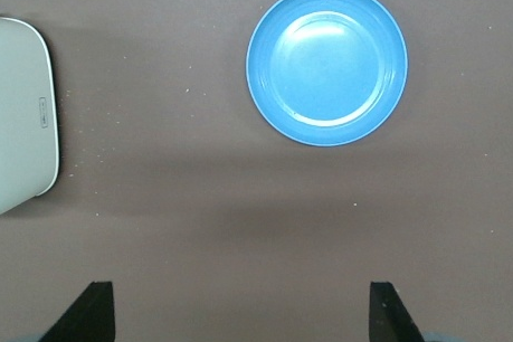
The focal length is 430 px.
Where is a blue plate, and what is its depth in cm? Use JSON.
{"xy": [328, 60], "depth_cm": 54.6}
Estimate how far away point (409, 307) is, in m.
0.61
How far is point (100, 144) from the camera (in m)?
0.58
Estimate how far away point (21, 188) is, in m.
0.49
